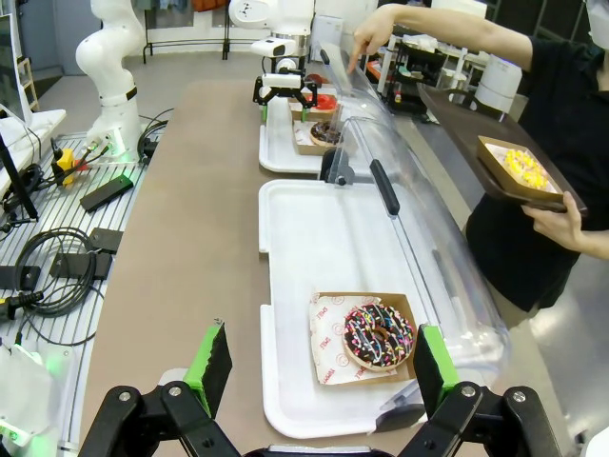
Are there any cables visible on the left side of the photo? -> Yes, there are black cables.
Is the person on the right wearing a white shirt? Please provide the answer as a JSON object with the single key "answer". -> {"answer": "no"}
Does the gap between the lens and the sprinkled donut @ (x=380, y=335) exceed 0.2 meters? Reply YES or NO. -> YES
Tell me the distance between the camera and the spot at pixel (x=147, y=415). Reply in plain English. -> Approximately 0.09 meters.
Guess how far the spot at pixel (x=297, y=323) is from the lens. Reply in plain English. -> The depth is 0.46 meters.
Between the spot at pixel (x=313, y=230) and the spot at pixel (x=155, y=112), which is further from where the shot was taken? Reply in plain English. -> The spot at pixel (x=155, y=112) sits farther back.
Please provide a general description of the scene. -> The photo shows an indoor workspace with a long brown table, on which donuts in cardboard boxes are set out on white trays beside clear curved covers. White robotic arms stand in the background, and black cables lie on a slatted metal surface at the left. On the right, a person dressed in dark clothing holds a brown tray and reaches toward the display.
